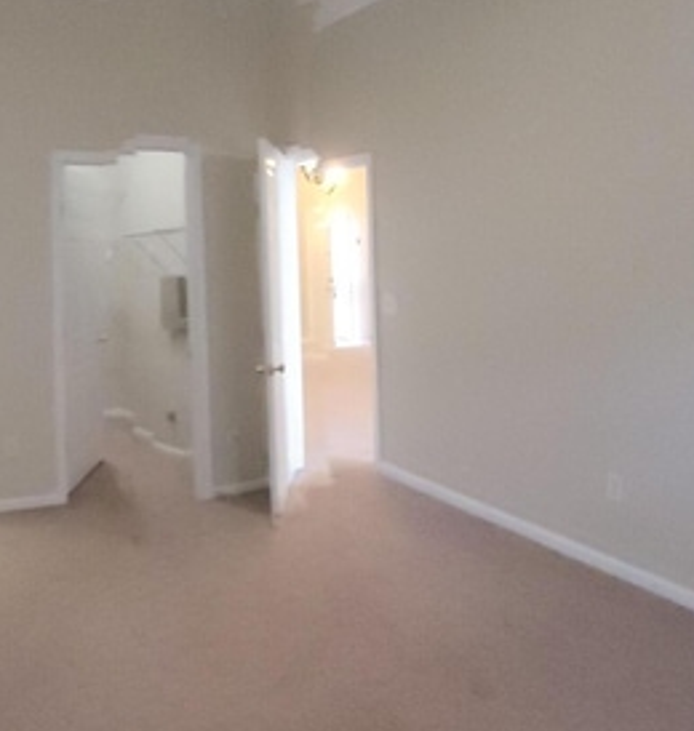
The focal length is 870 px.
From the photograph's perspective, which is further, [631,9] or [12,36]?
[12,36]

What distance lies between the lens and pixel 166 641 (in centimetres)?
313

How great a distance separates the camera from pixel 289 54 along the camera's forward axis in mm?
5630

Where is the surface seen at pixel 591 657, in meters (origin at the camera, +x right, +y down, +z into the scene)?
(0.83, 1.04, 3.15)

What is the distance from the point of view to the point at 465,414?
485 cm

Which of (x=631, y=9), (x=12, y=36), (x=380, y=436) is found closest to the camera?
(x=631, y=9)

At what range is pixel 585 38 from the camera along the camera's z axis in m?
4.00

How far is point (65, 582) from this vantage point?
3.70 m

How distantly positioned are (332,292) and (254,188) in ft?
19.7

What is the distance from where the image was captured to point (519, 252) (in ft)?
14.5

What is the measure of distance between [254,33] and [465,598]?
3.66 m

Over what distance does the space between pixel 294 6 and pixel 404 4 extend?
878 mm

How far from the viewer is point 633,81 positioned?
3.80 m

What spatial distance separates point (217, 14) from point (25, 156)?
147cm

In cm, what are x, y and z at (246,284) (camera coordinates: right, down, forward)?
(-65, -48, 538)

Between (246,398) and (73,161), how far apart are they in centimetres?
173

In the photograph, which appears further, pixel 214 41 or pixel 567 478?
pixel 214 41

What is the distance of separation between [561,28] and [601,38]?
249mm

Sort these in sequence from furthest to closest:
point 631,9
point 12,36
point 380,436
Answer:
point 380,436, point 12,36, point 631,9

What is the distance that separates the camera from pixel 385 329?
5.43m

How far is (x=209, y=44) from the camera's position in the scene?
5.31 meters

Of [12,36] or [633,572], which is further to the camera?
[12,36]

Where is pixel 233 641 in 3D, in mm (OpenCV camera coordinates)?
(-435, 1041, 3158)
